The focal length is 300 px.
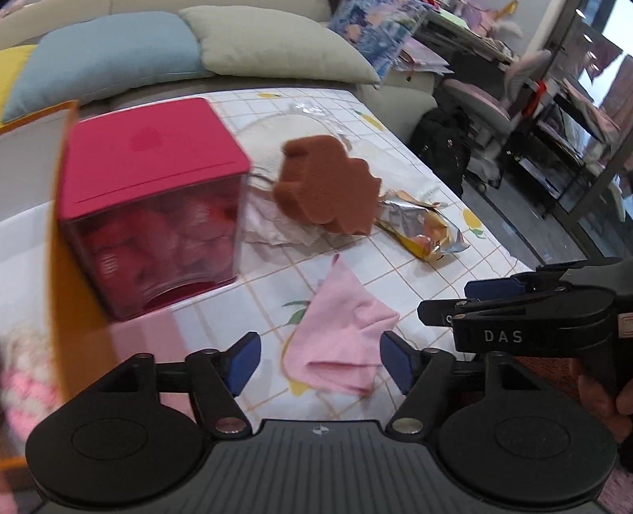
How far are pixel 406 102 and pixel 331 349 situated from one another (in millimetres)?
882

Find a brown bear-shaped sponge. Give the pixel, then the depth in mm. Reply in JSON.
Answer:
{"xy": [327, 190], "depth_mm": 247}

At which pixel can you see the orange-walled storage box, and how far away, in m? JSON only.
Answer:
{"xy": [64, 254], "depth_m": 0.122}

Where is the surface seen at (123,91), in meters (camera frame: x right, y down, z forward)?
(-0.368, -0.318, 0.424)

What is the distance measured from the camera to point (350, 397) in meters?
0.207

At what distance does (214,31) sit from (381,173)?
0.466 meters

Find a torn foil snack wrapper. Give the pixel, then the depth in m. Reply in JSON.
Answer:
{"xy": [423, 230], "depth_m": 0.313}

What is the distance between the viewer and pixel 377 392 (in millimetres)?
214

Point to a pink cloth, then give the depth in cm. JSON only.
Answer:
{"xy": [342, 331], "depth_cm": 23.7}

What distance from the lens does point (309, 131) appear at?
0.320 meters

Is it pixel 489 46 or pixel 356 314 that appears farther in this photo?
pixel 489 46

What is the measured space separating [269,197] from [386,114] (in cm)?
71.5

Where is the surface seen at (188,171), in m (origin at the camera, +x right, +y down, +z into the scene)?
(-0.070, -0.047, 0.152)

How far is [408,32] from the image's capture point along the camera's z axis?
673mm

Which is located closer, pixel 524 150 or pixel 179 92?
pixel 179 92

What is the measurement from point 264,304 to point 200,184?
122mm

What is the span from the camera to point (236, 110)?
43.8cm

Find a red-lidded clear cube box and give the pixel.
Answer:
(153, 206)

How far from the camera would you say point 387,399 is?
0.698 feet

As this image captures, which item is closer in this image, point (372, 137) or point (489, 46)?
point (372, 137)

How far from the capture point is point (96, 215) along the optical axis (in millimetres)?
128

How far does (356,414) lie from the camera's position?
20.0 cm
